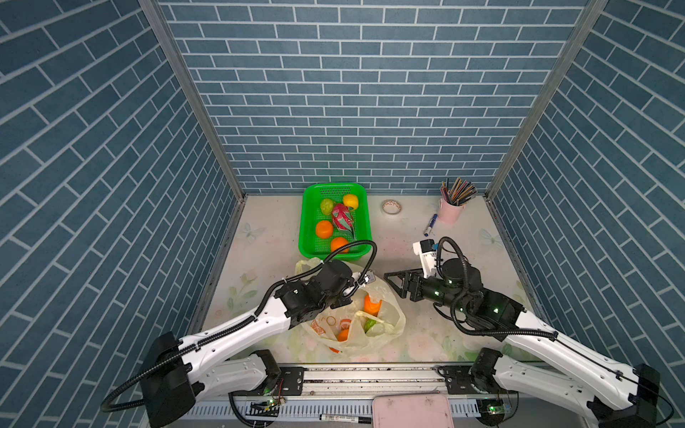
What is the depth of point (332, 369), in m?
0.79
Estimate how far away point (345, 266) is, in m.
0.62
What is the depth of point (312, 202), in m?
1.12
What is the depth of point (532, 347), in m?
0.48
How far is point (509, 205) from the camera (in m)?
1.14
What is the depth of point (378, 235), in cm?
108.2
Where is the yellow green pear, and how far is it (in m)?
(327, 205), 1.109 m
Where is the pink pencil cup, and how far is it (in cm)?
(448, 214), 110.6 cm
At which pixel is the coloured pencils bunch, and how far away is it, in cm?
(458, 194), 107.6 cm
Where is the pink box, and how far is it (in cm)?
(412, 411), 68.8 cm
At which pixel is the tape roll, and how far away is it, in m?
(391, 207), 1.188 m
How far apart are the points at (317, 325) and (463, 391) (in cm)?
44.9
